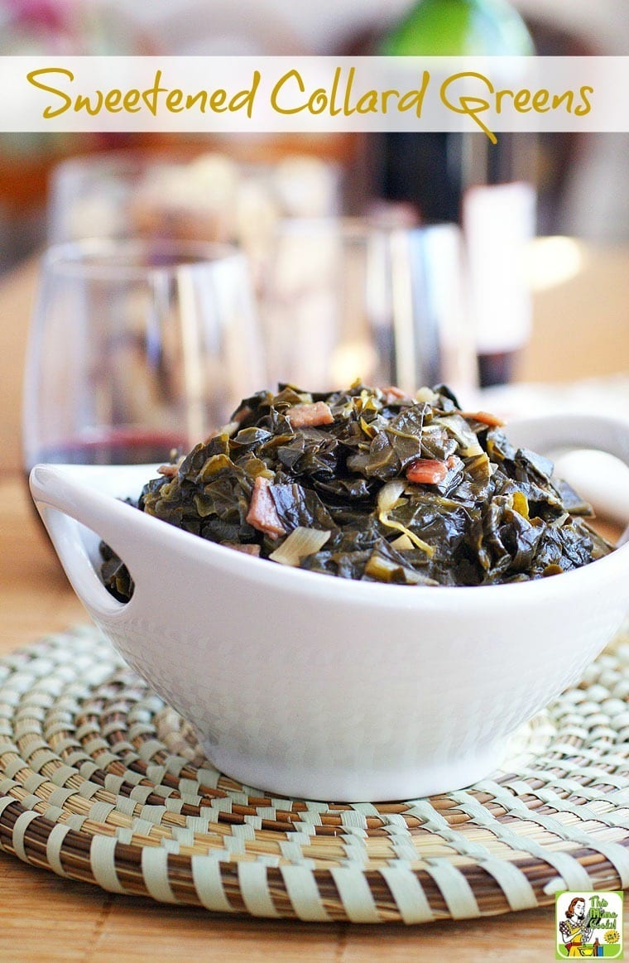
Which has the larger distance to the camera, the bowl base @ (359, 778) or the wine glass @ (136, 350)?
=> The wine glass, by depth.
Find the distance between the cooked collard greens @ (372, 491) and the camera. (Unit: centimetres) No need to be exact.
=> 51 centimetres, roughly.
